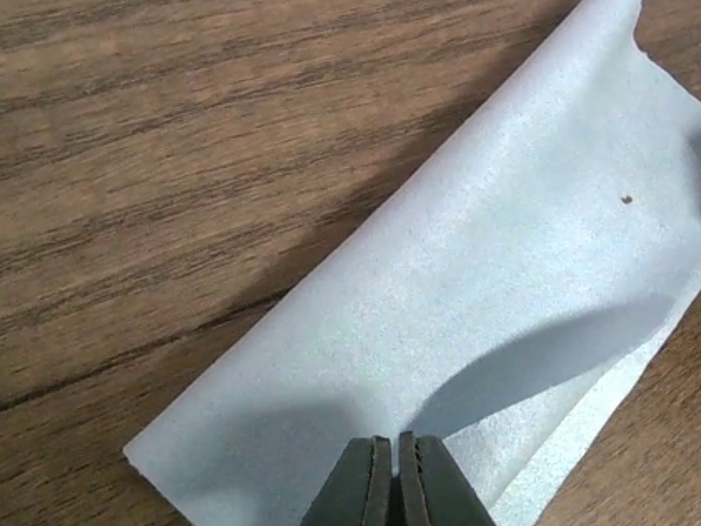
**Question:** So how far away from us is point (178,14) in this picture?
A: 123 millimeters
B: 62 millimeters
**Answer:** A: 123 millimeters

**Question:** How far is point (620,515) from where the picture was taken?
A: 280 millimeters
B: 130 millimeters
C: 89 millimeters
D: 191 millimeters
**Answer:** B: 130 millimeters

**Question:** Find the distance between point (550,360) and the camera.
A: 127 millimeters
B: 561 millimeters
C: 342 millimeters
D: 208 millimeters
**Answer:** A: 127 millimeters

**Question:** how far away is point (19,282) from point (178,14)
A: 56 millimeters
B: 32 millimeters
**Answer:** A: 56 millimeters

**Question:** What's the range from the camera to point (19,104)?
A: 197 millimeters
B: 349 millimeters
C: 112 millimeters
**Answer:** C: 112 millimeters

**Question:** please estimate depth for point (600,347)
A: 74 millimeters
B: 131 millimeters
**Answer:** B: 131 millimeters

**Question:** Give me the depth of point (19,282).
A: 107 millimeters
B: 50 millimeters
**Answer:** A: 107 millimeters

**Question:** Judging from the image, how far is point (225,64) from point (620,515)?
A: 578 millimeters
B: 118 millimeters
C: 201 millimeters
D: 341 millimeters
**Answer:** B: 118 millimeters

